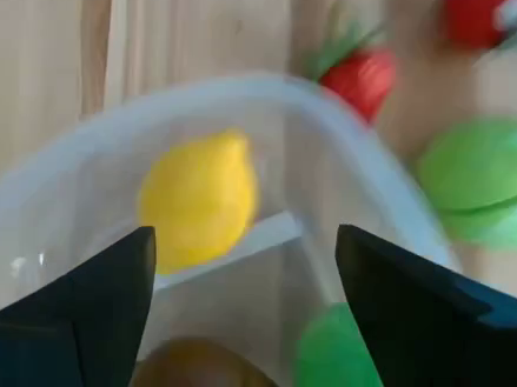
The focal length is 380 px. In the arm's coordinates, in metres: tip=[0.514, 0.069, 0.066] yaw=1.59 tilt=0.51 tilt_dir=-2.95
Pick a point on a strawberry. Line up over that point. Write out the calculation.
Strawberry: at (362, 75)
Where the gripper would land: (251, 238)
Error right in the image: about 0.044 m
Error up in the image: about 0.064 m
Image right, in the arm's axes = (cos(yaw), sin(yaw)) = (cos(1.59), sin(1.59)) = (-0.019, 1.000)
Image up, in the arm's axes = (-sin(yaw), cos(yaw)) = (-1.000, -0.019)
Move = error right * image right + error up * image up = 0.044 * (-0.019, 1.000) + 0.064 * (-1.000, -0.019) = (-0.065, 0.043) m
New position = tip + move = (0.514, 0.069) + (-0.065, 0.043) = (0.449, 0.112) m
Distance to move = sqrt((-0.065)^2 + 0.043^2) = 0.078 m
Lined up to begin with (within 0.02 m)? 0.078 >= 0.02, so no
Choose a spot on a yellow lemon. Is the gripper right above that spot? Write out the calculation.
Yellow lemon: at (198, 199)
Where the gripper would land: (251, 238)
Error right in the image: about -0.018 m
Error up in the image: about 0.014 m
Image right, in the arm's axes = (cos(yaw), sin(yaw)) = (cos(1.59), sin(1.59)) = (-0.019, 1.000)
Image up, in the arm's axes = (-sin(yaw), cos(yaw)) = (-1.000, -0.019)
Move = error right * image right + error up * image up = -0.018 * (-0.019, 1.000) + 0.014 * (-1.000, -0.019) = (-0.014, -0.018) m
New position = tip + move = (0.514, 0.069) + (-0.014, -0.018) = (0.500, 0.051) m
Distance to move = sqrt((-0.014)^2 + (-0.018)^2) = 0.023 m
Lined up (within 0.02 m)? 0.023 >= 0.02, so no
